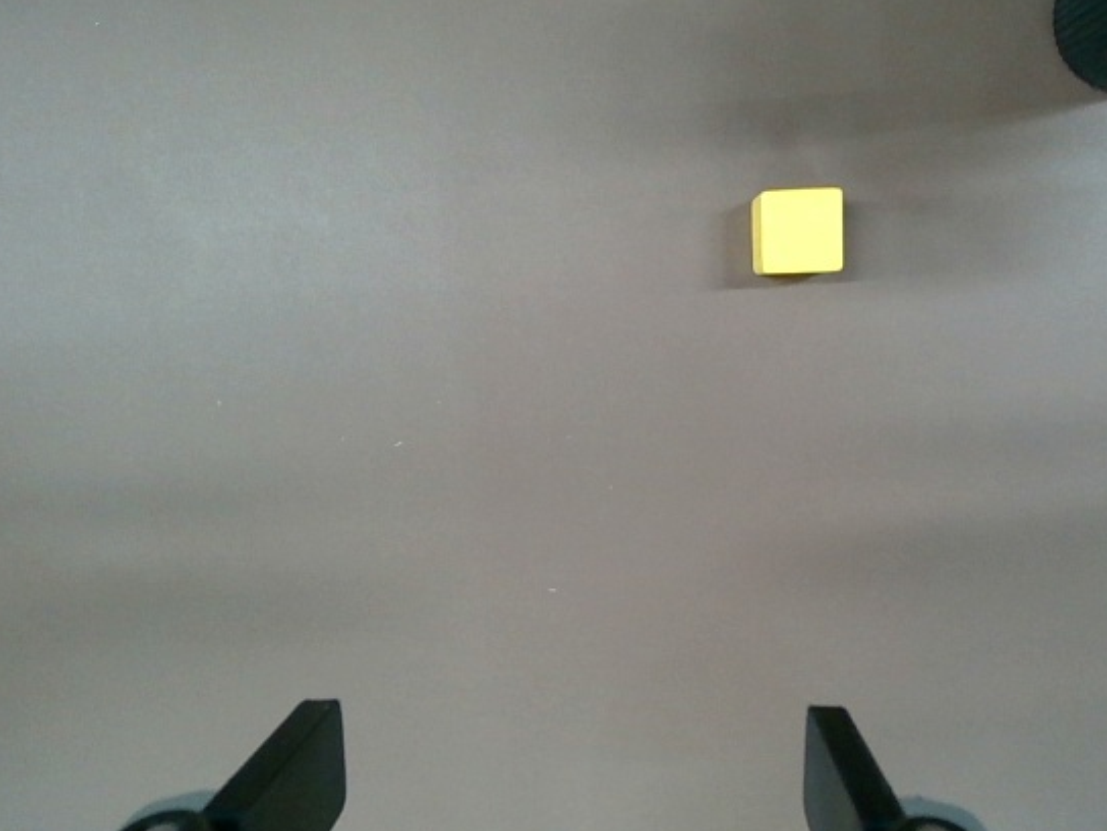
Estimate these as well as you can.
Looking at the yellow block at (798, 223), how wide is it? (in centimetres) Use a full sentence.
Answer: Edge to edge, the yellow block at (798, 223) spans 5.4 centimetres.
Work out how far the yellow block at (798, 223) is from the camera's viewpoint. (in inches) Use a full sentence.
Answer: In this image, the depth of the yellow block at (798, 223) is roughly 18.6 inches.
